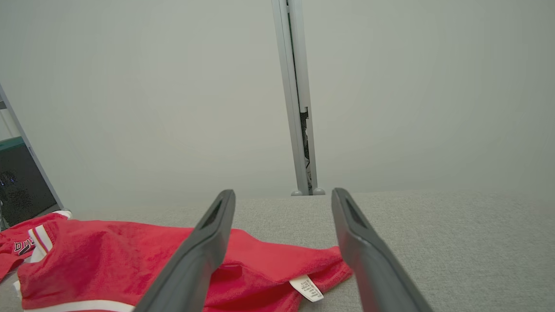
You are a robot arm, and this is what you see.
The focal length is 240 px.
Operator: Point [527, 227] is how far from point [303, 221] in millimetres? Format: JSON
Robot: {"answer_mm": 298}
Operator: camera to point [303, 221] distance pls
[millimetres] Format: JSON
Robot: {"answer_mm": 372}
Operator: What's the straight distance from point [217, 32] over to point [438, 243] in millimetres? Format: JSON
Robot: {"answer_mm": 681}
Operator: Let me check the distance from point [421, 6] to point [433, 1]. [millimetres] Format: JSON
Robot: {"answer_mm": 27}
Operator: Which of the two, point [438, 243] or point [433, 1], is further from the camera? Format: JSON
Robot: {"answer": "point [433, 1]"}
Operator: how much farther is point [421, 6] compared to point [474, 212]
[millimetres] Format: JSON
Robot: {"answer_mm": 234}
